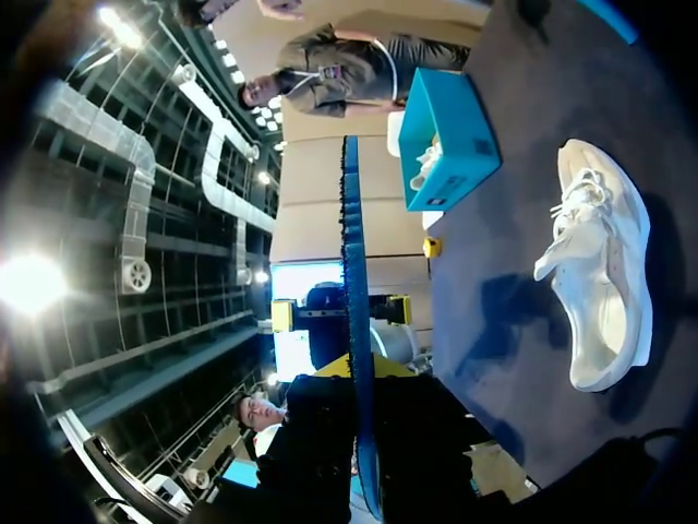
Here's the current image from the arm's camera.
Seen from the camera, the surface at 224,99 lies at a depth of 3.96 m.
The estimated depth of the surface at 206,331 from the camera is 4.91 m.
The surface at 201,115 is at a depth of 3.48 m.
